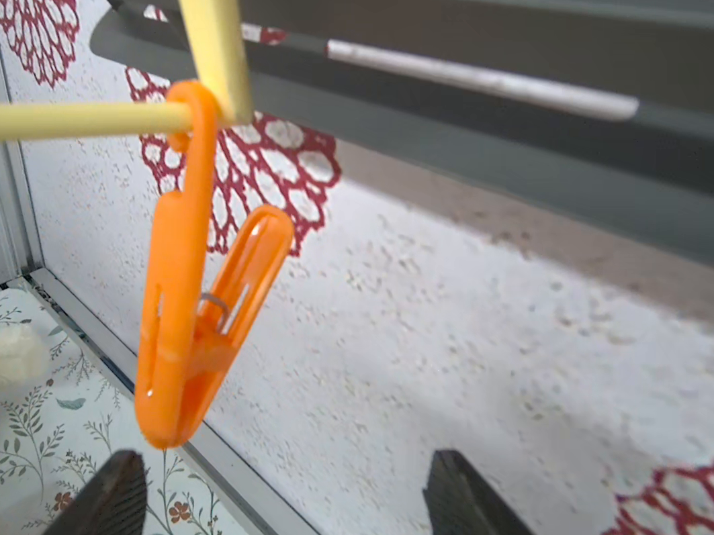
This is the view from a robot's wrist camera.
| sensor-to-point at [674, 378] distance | 0.205 m |
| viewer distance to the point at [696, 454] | 0.213 m |
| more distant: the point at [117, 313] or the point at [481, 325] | the point at [117, 313] |
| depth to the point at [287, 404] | 0.369 m |
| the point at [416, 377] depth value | 0.280 m |
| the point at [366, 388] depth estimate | 0.309 m |
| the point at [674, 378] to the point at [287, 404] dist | 0.252 m |
